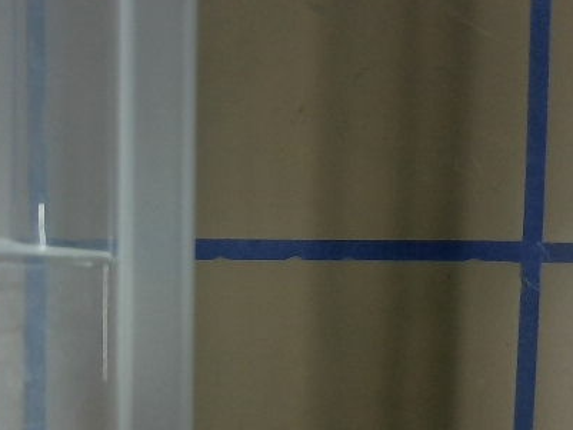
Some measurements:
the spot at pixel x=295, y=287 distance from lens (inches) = 12.6
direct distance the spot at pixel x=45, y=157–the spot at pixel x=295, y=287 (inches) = 5.2
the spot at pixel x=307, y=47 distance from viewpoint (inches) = 12.4
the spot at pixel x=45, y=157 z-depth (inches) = 12.1
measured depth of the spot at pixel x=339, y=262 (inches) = 12.7
